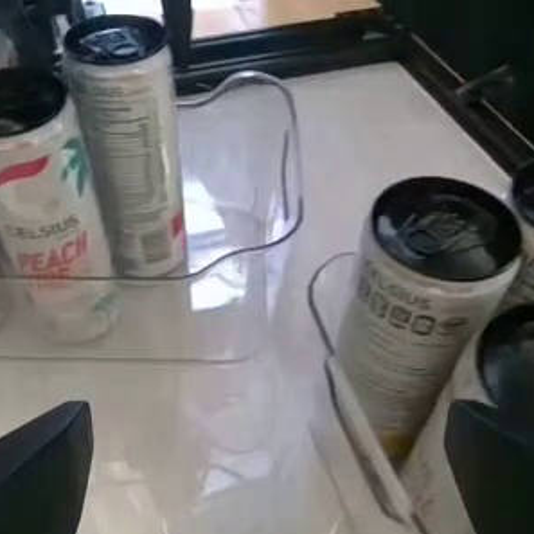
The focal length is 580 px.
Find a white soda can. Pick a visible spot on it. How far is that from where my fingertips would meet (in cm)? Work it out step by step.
Where the fingertips would meet: pixel (274, 424), depth ≈ 10.9 cm
White soda can: pixel (13, 108), depth ≈ 27.2 cm
Ahead = object depth - fingertip depth = 27.2 - 10.9 = 16.3 cm
Right of the fingertips ≈ -10.6 cm
Down from the fingertips ≈ -12.0 cm
Total distance = sqrt(ahead^2 + right^2 + down^2) = sqrt(16.3^2 + (-10.6)^2 + (-12.0)^2) = 22.8 cm
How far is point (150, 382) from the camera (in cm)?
36.6
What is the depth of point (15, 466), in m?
0.08
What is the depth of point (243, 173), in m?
0.50
